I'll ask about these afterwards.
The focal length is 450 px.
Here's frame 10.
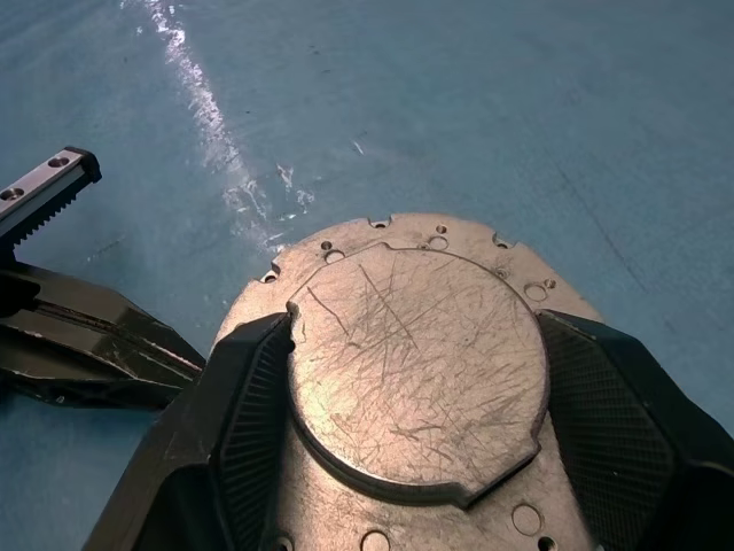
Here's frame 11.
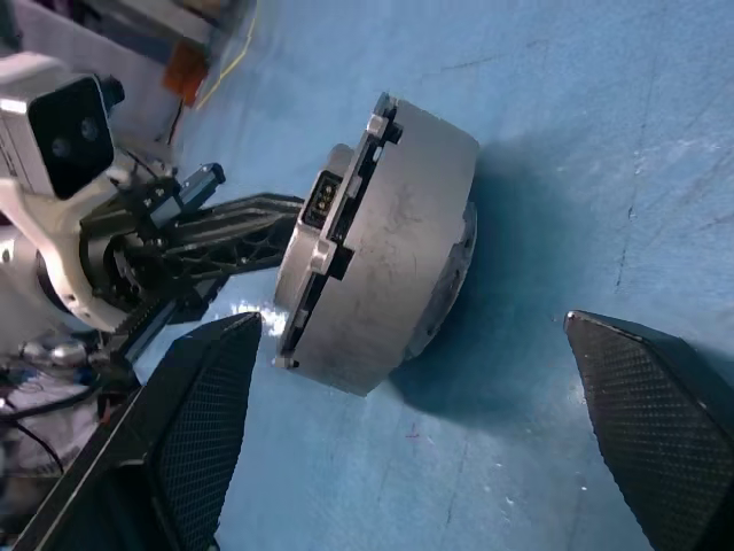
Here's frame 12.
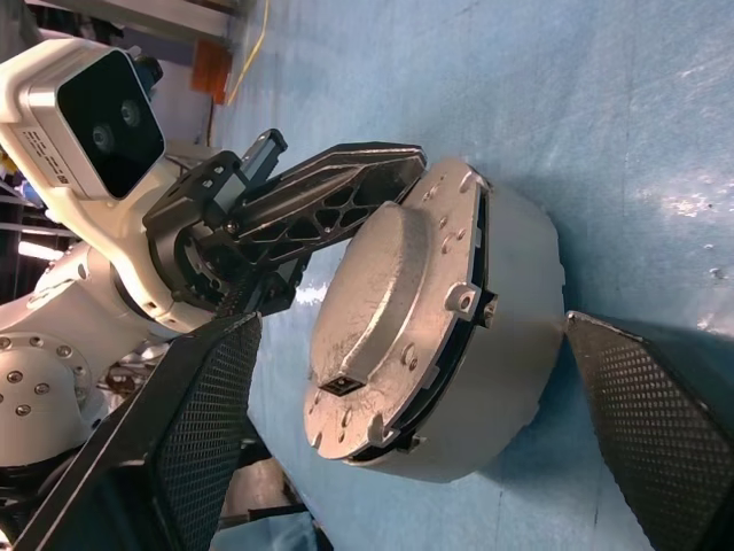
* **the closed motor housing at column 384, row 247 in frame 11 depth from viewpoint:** 0.113 m
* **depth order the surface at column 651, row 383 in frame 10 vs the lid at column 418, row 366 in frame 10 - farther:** the lid at column 418, row 366 in frame 10
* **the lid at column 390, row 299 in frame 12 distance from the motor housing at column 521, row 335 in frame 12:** 0.029 m
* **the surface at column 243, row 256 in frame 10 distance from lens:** 0.176 m
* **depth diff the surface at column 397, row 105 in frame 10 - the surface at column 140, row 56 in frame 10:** -0.046 m
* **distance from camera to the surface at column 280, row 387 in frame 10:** 0.092 m
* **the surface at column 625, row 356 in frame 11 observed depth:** 0.081 m
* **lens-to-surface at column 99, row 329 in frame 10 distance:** 0.124 m
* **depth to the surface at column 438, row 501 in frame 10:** 0.081 m
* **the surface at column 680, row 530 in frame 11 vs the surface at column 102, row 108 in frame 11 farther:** the surface at column 102, row 108 in frame 11
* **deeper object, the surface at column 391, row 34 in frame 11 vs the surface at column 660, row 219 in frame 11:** the surface at column 391, row 34 in frame 11
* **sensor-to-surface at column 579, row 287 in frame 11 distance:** 0.118 m
